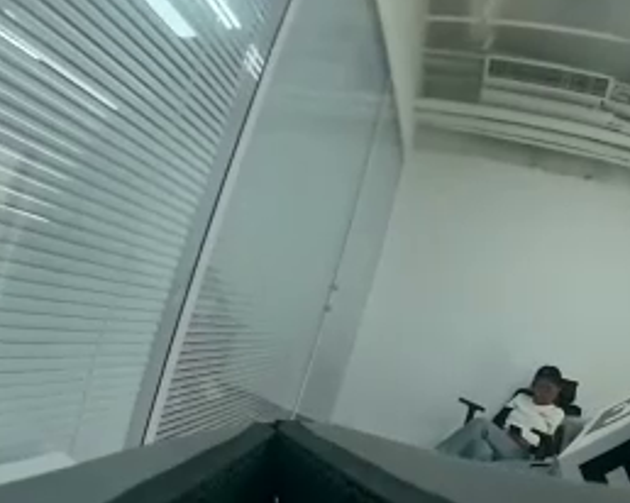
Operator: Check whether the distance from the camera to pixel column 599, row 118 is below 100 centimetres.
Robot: no
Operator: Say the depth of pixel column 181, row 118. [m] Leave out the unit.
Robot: 0.608
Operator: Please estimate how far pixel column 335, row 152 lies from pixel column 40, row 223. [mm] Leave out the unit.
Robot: 1096
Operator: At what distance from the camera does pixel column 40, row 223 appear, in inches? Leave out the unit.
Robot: 16.1
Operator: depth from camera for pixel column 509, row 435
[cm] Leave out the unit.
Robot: 182.7
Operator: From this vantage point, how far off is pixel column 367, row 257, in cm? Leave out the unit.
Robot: 236.9
